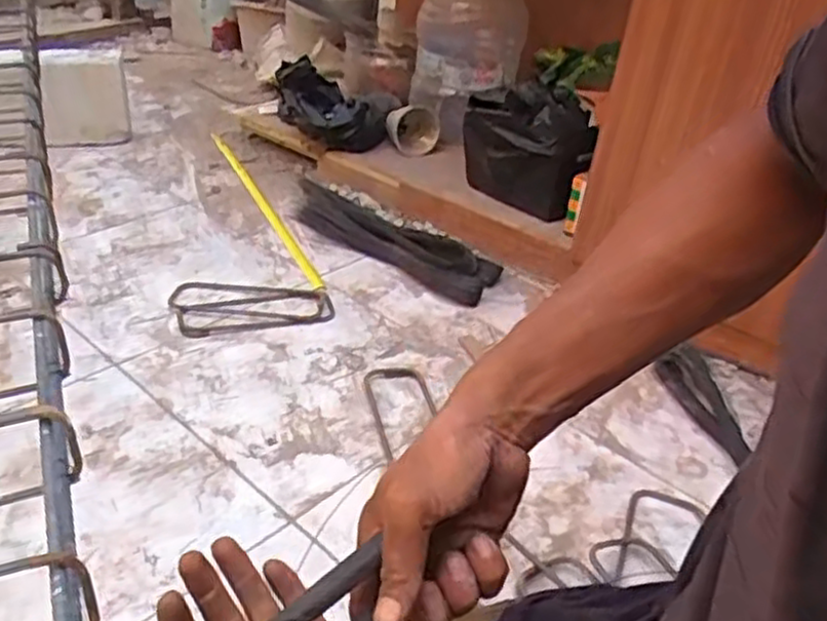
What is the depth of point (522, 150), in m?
1.417
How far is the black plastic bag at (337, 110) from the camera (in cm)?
176.5
